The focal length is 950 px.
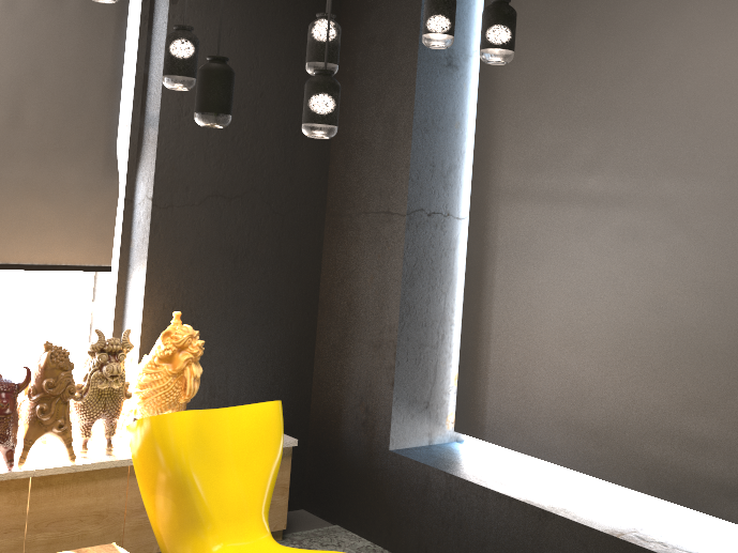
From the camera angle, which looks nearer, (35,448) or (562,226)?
(35,448)

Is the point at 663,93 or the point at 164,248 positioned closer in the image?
the point at 663,93

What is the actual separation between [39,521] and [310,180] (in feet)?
7.42

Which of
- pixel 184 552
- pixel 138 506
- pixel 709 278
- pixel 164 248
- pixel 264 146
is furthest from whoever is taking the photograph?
pixel 264 146

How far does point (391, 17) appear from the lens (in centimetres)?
502

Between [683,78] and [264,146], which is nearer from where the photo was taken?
[683,78]

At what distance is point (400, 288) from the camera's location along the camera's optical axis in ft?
16.3

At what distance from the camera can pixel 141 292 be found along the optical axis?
477 cm

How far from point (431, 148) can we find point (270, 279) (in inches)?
45.0

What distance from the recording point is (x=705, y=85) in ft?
13.5

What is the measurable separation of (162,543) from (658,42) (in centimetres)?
303

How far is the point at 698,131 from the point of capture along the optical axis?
413 cm

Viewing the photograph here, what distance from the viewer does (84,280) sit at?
508 cm

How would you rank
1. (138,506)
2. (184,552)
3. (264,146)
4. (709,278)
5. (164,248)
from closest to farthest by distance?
(184,552) < (709,278) < (138,506) < (164,248) < (264,146)

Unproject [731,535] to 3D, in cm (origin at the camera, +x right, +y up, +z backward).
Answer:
(149, -105, -413)

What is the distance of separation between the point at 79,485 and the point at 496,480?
1.90 m

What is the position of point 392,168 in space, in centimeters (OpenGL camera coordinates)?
(13, 57, -500)

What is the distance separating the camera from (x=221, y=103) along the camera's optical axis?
299 centimetres

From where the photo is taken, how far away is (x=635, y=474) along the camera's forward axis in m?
4.40

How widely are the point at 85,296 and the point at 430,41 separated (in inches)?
1188

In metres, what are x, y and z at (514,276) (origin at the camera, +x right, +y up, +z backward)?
(0.75, 0.00, -4.93)

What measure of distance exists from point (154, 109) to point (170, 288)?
0.92 metres

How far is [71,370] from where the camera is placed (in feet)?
13.5
